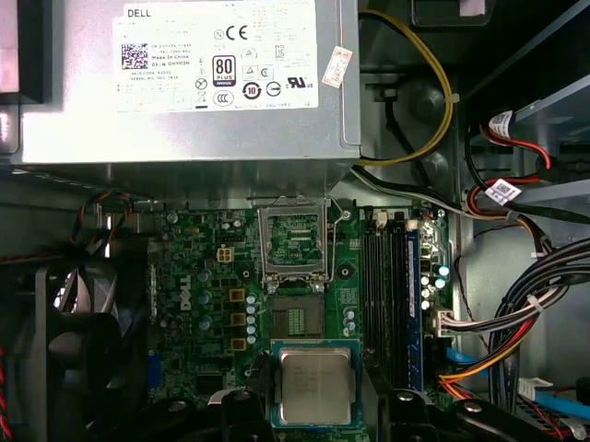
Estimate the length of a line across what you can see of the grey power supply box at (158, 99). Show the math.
True span ≈ 11.8 cm
Opposite edges: (50, 99), (359, 99)
Span in the image = 359 - 50 = 309 px
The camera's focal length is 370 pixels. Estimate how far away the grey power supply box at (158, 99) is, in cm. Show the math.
Distance = focal length * true span / span in the image = 370 * 11.8 / 309 = 14.1 cm
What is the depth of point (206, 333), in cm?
27.7
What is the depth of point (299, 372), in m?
0.150
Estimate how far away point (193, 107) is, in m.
0.138
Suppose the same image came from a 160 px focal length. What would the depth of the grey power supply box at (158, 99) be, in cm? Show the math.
Distance = focal length * true span / span in the image = 160 * 11.8 / 309 = 6.1 cm
